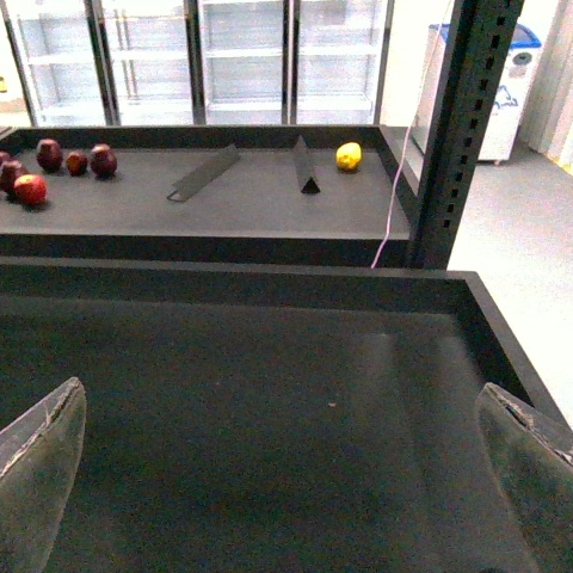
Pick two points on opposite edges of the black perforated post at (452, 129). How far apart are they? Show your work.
Actual size ≈ 7.2 cm
Edge pixels: (431, 123), (482, 138)
Size in the image = sqrt((482 - 431)^2 + (138 - 123)^2) = 53 px
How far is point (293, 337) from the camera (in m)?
0.756
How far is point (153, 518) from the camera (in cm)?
50.6
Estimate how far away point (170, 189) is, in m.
1.267
